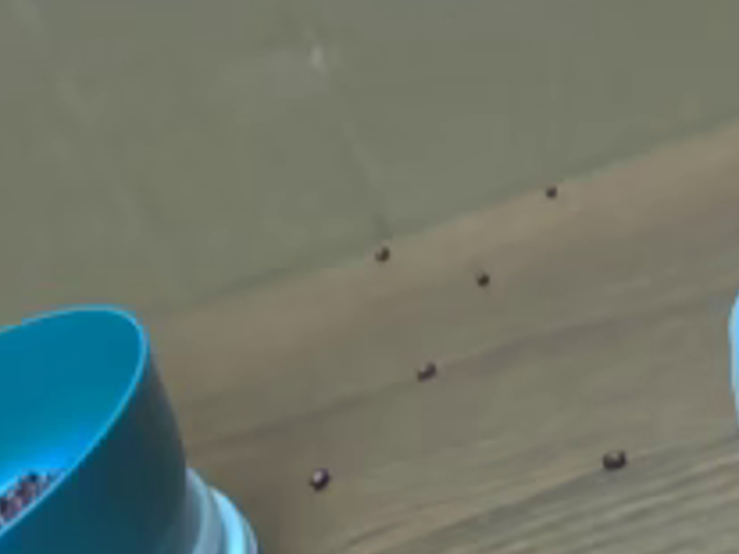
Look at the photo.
I'd like the distance from the camera to the point at 680,470.
38.8 cm
I'd like the distance from the camera to the point at 276,294.
66.4 cm
I'd like the distance from the camera to the point at 572,405.
44.5 cm
I'd like the distance from the camera to the point at 265,123.
64.5 cm
I'd like the distance from the camera to the point at 340,444.
49.7 cm
I'd like the distance from the camera to the point at 387,327.
57.0 cm
I want to know how far the point at 533,462 is from the camera.
42.6 cm
Next, the distance between the point at 680,470 and the point at 572,405.
6.5 cm
